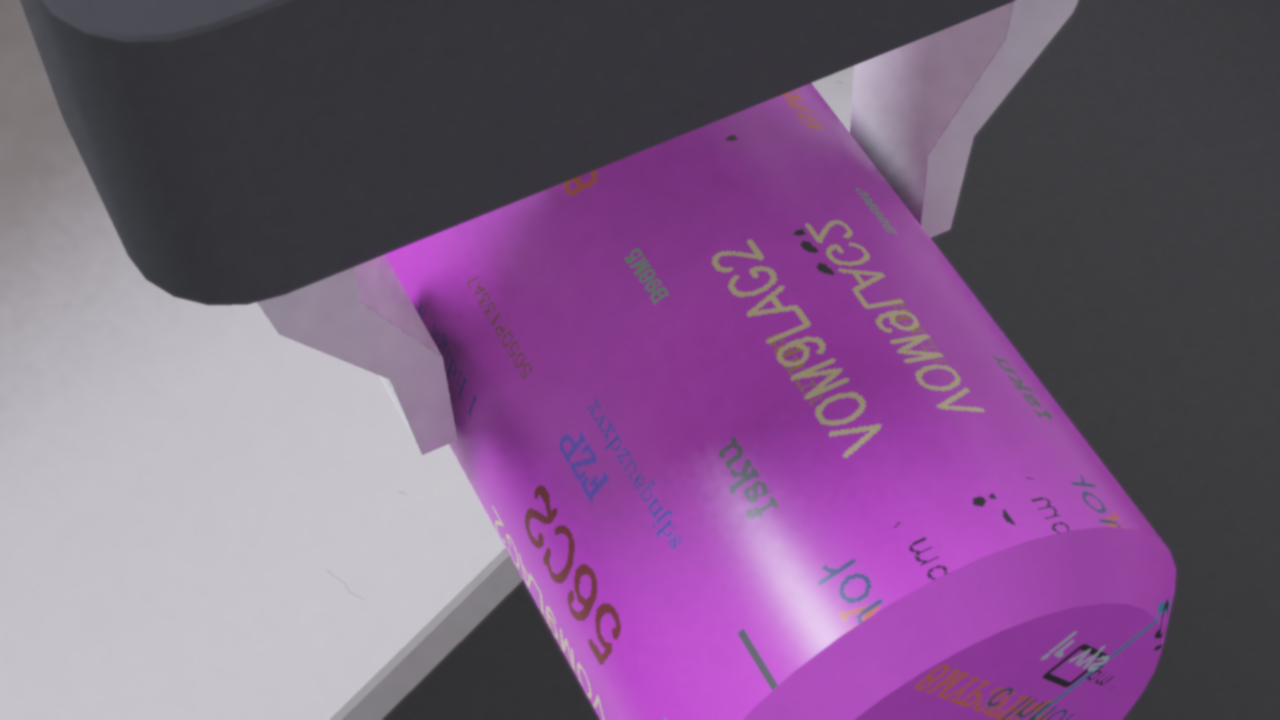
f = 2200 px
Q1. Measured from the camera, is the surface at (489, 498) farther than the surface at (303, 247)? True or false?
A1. True

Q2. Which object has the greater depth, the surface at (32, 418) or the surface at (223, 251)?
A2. The surface at (32, 418), I'd say.

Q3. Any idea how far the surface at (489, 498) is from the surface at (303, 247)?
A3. Just about 6.7 cm.

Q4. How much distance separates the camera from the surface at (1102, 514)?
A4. Maybe 24.6 cm.

